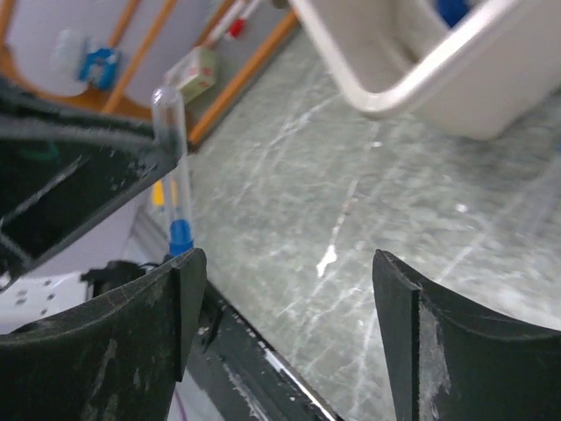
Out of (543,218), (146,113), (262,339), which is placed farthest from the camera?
(146,113)

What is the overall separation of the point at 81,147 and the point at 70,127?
0.012 meters

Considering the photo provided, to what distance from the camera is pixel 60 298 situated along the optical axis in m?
0.476

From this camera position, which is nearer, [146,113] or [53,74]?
[53,74]

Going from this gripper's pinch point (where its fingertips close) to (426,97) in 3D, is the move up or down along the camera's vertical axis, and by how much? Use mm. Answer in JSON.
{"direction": "up", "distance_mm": 75}

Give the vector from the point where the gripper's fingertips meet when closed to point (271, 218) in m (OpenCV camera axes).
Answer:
(-0.015, -0.007, 0.335)

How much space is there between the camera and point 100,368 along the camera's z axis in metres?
0.077

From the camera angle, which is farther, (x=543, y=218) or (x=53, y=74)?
(x=53, y=74)

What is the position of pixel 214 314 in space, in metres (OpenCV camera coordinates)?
(-0.090, 0.143, 0.532)

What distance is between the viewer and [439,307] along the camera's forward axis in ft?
0.267

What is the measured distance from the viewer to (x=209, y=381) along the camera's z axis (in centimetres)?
51.7

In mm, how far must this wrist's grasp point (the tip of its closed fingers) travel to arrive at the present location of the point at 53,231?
109

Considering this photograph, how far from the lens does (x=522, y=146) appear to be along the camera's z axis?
0.897ft

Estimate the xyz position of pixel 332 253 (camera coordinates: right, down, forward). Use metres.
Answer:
(0.055, 0.046, 0.399)

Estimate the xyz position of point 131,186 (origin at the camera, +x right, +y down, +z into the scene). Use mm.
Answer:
(-64, -10, 167)

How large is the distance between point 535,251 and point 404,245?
0.105 m

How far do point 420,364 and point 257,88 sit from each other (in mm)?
523

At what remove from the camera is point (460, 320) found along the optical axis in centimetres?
7.1

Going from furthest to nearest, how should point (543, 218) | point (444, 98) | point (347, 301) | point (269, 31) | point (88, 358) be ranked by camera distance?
point (269, 31) → point (347, 301) → point (543, 218) → point (444, 98) → point (88, 358)

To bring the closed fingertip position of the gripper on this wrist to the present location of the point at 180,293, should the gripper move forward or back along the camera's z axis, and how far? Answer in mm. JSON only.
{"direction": "back", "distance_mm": 23}

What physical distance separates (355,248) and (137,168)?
25.9 centimetres

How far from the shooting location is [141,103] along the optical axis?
0.643 m

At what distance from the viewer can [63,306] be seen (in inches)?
18.63

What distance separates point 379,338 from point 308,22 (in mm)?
267

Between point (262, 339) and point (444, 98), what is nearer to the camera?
point (444, 98)

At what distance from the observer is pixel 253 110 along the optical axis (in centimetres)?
55.6

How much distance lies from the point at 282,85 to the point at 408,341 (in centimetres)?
46.5
